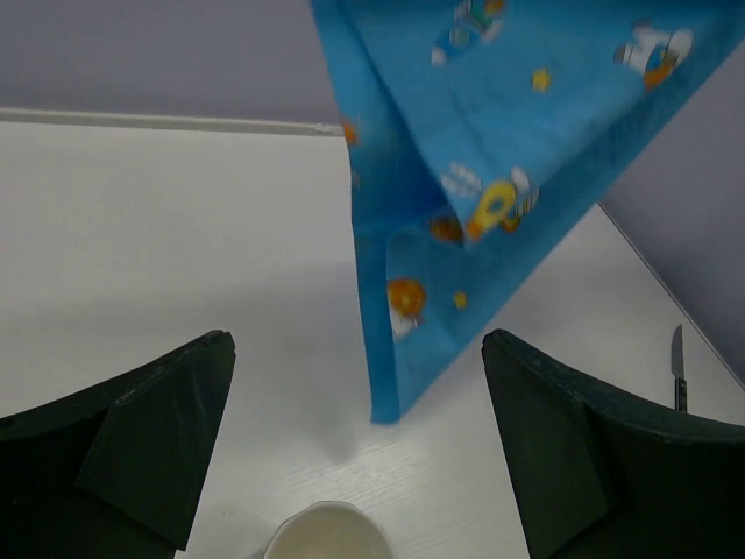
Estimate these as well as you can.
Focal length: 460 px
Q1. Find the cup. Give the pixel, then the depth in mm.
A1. column 326, row 530, 277 millimetres

